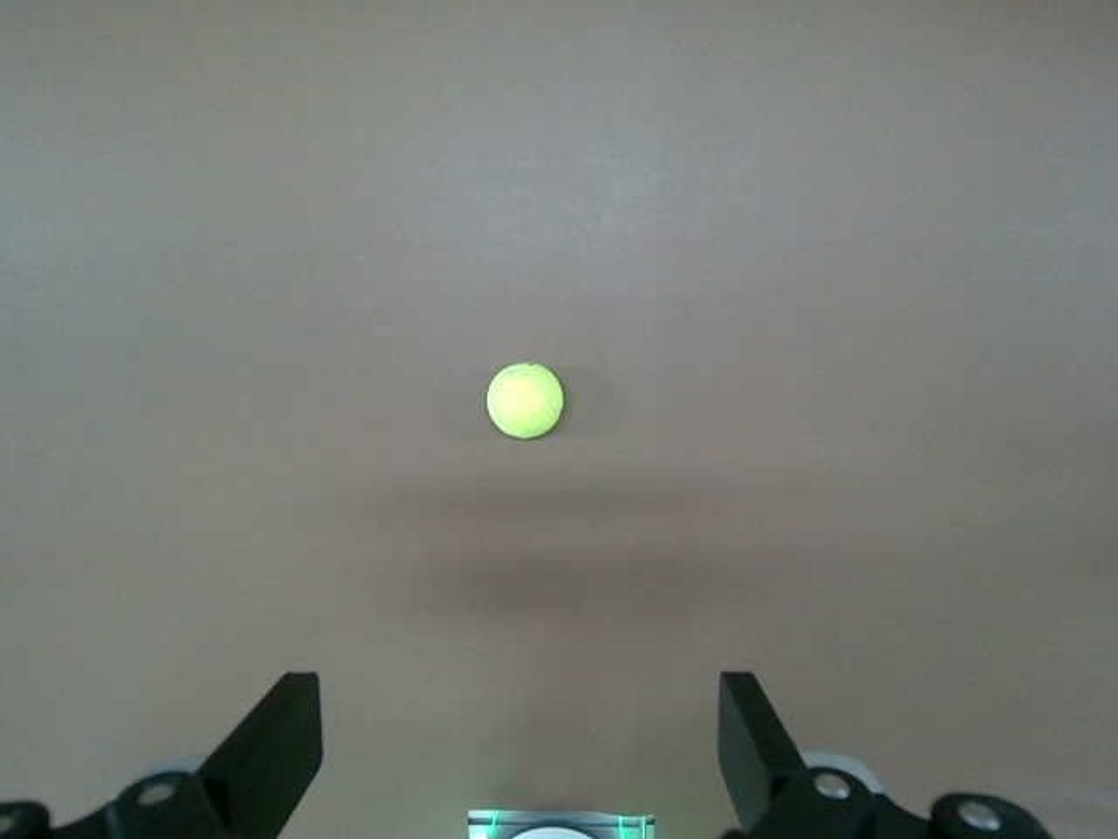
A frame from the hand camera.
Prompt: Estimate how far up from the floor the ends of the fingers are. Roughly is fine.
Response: 466mm

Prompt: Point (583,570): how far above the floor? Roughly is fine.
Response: 0mm

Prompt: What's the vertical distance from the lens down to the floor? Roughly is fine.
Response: 618mm

